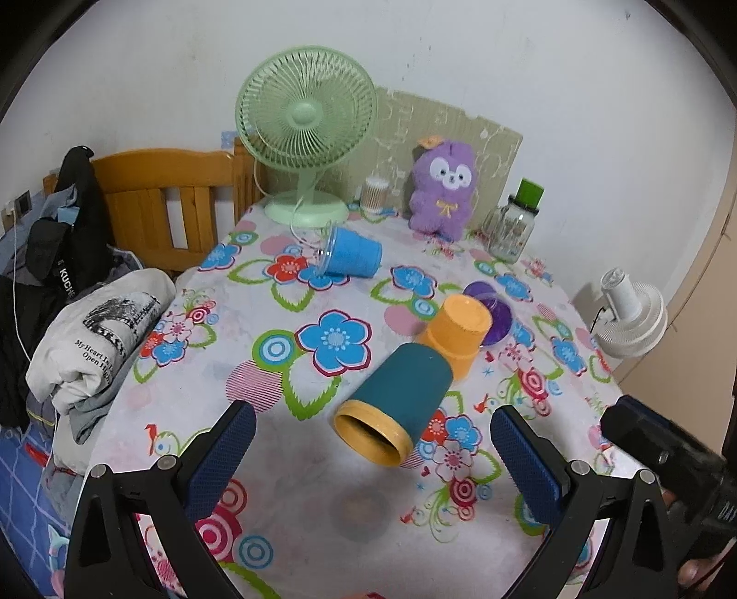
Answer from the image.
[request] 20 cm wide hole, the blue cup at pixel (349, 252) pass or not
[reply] Yes.
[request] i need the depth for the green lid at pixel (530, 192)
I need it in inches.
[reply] 18 in.
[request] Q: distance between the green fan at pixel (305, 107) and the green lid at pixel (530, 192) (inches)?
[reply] 17 in.
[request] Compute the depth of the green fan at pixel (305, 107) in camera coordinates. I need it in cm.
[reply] 31 cm.
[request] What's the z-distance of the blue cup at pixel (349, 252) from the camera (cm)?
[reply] 36 cm.
